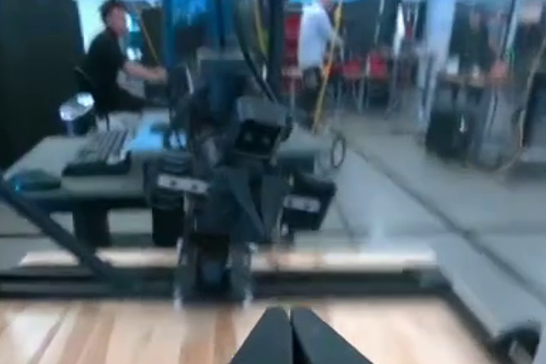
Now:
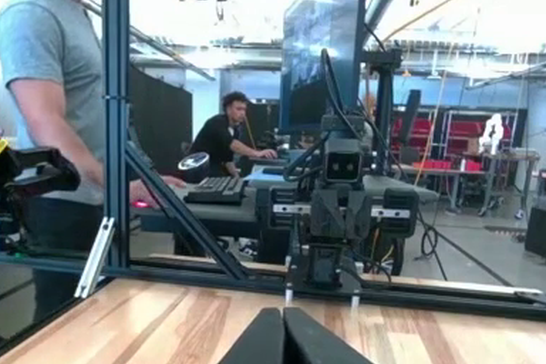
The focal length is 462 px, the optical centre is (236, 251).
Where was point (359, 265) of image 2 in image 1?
[254, 247]
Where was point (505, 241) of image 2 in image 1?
[408, 145]
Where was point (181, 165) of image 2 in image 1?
[63, 114]
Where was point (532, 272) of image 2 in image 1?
[432, 175]
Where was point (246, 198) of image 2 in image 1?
[134, 165]
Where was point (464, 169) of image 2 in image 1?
[369, 73]
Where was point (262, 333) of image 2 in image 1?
on the gripper
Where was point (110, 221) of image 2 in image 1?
out of view
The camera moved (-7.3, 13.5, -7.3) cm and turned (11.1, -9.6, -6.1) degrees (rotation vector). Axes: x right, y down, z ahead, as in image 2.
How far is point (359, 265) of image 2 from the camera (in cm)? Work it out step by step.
Same point in image 1: (254, 247)
Lens distortion: small
Corrected for the turn = (254, 247) rotated by (-11.1, 9.6, 6.1) degrees = (329, 345)
Disparity in y = 345 - 265 = 80 px
Pixels from centre = 345 - 251 = 94 px
Depth = (focal length * move down - pixels from centre * move ahead) / disparity = (462 * 13.5 - 94 * (-7.3)) / 80 = (6237 - (-686.2)) / 80 = 6923.2 / 80 = 86.5 cm
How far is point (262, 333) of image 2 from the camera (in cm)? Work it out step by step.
Same point in image 1: it moves with the camera, so can't triangulate
Depth by eye ~ 8.9 cm
